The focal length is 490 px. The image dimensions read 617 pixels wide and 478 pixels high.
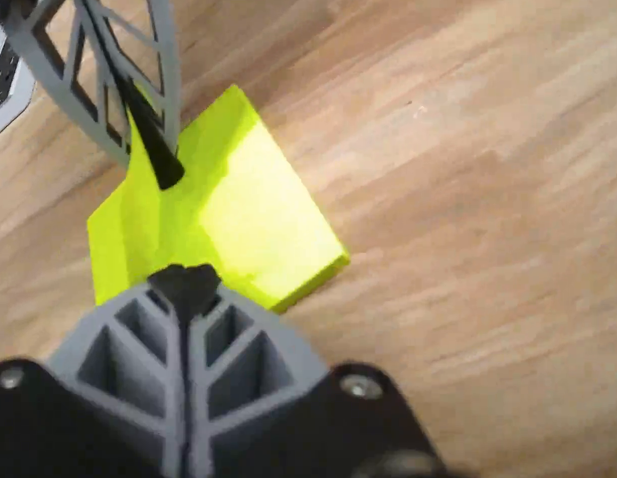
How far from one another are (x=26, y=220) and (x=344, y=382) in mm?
191

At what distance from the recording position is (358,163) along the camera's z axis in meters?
0.124

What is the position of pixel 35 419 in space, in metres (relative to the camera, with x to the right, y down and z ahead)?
(-0.034, 0.025, 0.060)

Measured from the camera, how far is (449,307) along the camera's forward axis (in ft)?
0.330

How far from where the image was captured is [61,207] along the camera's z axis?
0.642 feet

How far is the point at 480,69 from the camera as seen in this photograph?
0.116 metres

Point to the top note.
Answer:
(151, 210)

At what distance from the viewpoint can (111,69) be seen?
113 millimetres

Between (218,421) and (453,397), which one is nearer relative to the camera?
(218,421)

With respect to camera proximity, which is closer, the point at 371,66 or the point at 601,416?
the point at 601,416

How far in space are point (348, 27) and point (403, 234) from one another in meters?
0.071

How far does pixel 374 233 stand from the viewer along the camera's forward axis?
114 mm

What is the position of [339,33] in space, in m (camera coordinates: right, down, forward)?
(0.012, -0.061, 0.145)

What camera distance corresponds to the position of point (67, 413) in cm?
6.3

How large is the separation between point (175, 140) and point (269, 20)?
7.0 cm

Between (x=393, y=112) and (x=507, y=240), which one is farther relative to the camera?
(x=393, y=112)

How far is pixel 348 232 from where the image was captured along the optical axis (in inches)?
4.65

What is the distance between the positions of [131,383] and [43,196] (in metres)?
0.163
